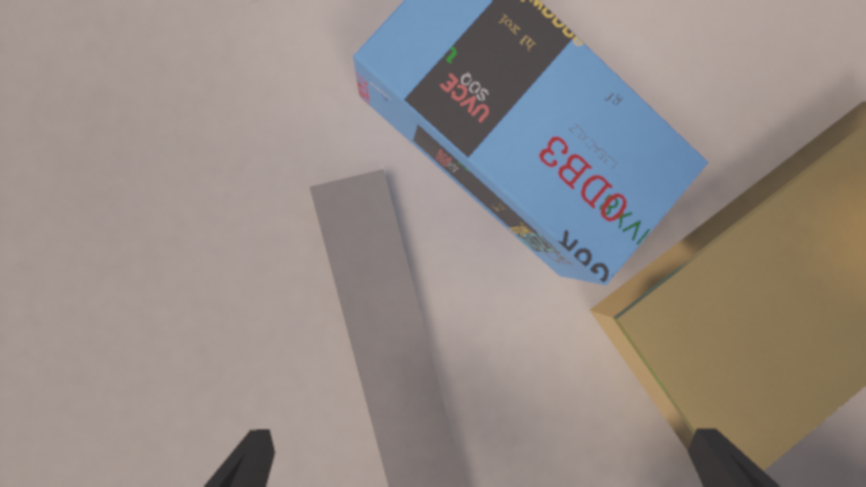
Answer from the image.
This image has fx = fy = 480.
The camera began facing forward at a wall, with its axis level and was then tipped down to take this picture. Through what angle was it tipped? 84 deg
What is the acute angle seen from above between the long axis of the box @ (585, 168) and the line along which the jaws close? 41 deg
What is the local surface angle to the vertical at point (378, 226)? 90 deg
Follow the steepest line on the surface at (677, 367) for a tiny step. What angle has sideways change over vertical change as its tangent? 90 deg
